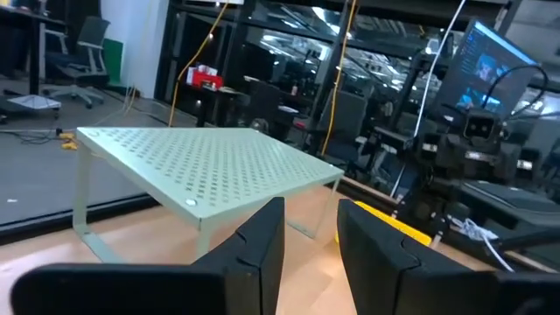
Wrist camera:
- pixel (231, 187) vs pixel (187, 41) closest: pixel (231, 187)
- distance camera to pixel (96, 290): 0.04 metres
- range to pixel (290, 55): 2.66 metres
